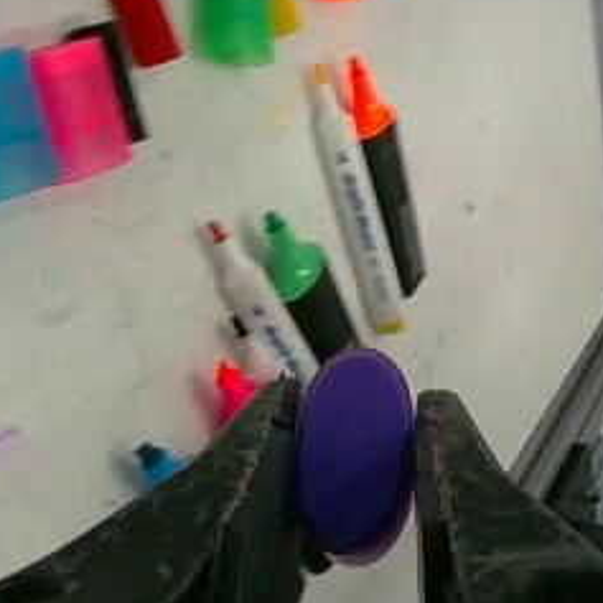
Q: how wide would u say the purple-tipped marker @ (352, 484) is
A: 1.3 centimeters.
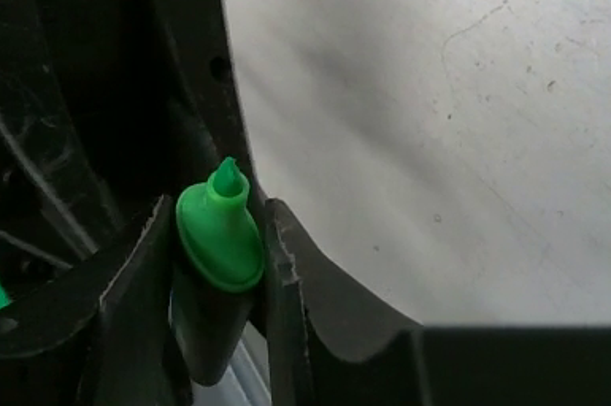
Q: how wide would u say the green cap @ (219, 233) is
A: 1.6 centimeters.
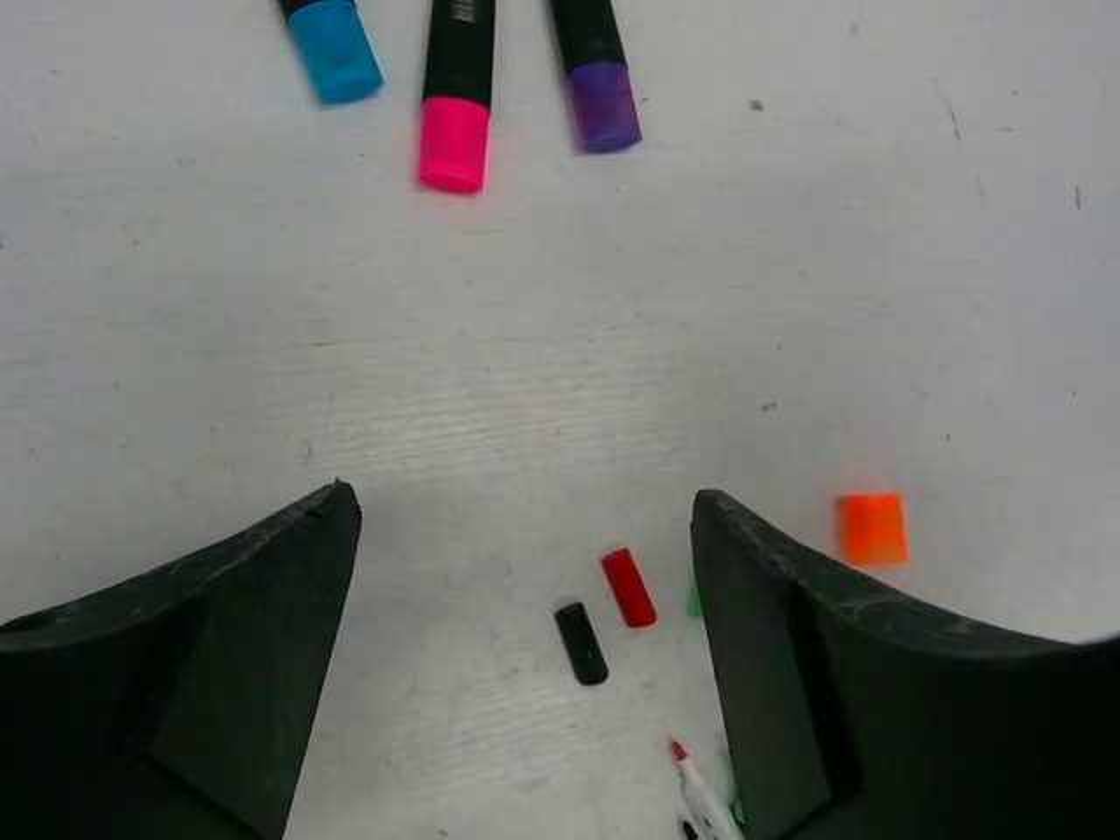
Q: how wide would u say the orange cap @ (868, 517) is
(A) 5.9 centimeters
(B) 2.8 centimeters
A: B
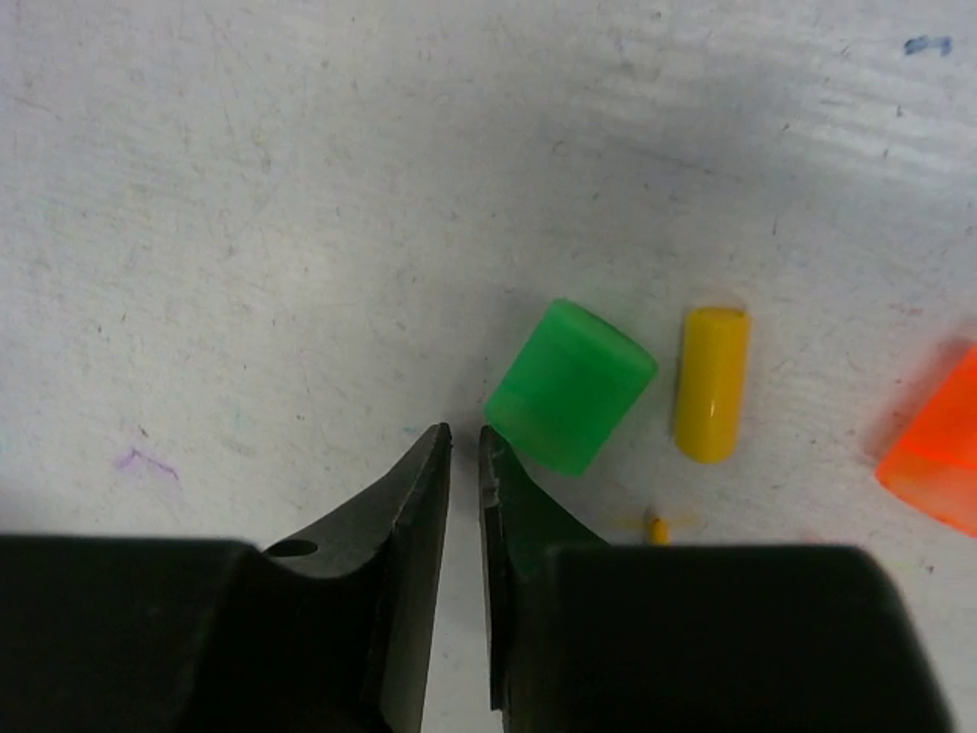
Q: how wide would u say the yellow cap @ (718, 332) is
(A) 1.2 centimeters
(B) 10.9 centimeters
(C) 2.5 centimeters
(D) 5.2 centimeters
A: A
